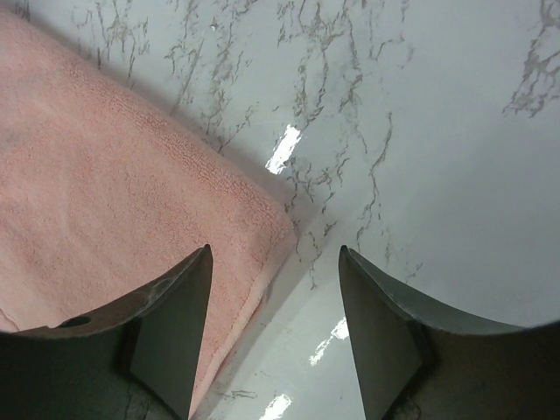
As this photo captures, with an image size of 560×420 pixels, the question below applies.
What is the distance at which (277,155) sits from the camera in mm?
182

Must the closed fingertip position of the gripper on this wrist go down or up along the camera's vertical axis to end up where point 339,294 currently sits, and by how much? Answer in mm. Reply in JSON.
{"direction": "down", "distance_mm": 23}

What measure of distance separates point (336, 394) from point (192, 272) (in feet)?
0.412

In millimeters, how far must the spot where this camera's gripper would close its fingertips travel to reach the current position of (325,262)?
42

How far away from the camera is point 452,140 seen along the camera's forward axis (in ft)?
0.489

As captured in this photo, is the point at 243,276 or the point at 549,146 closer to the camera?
the point at 549,146

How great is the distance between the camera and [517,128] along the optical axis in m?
0.139

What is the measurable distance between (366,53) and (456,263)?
0.105 m

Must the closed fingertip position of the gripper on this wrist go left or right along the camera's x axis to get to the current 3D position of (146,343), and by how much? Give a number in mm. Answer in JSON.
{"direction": "left", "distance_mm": 28}

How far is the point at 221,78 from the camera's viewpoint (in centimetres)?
18.8

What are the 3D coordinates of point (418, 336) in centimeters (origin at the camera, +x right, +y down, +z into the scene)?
(2.8, 2.5, 6.7)

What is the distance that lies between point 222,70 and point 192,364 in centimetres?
14.8

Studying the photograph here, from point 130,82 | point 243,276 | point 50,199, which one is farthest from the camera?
point 50,199

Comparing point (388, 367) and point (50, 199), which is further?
point (50, 199)

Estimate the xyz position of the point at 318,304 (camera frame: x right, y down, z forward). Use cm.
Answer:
(2.2, 5.1, 18.6)

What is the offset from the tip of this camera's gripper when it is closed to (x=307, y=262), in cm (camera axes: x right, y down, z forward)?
(1.8, 0.7, 3.6)

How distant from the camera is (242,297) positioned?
19.1cm

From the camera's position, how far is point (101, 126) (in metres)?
0.218

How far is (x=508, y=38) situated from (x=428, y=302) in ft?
0.385

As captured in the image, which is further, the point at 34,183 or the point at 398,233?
the point at 34,183

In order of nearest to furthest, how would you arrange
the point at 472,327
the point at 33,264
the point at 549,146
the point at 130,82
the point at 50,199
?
the point at 472,327 → the point at 549,146 → the point at 130,82 → the point at 50,199 → the point at 33,264

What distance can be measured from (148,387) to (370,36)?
0.161m

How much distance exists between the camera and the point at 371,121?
16.1 centimetres

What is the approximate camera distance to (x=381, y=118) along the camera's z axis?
15.9cm

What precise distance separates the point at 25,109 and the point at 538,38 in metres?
0.305

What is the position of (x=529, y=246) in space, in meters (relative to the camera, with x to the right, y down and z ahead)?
(0.107, 0.015, 0.144)

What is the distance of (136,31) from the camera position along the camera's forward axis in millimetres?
206
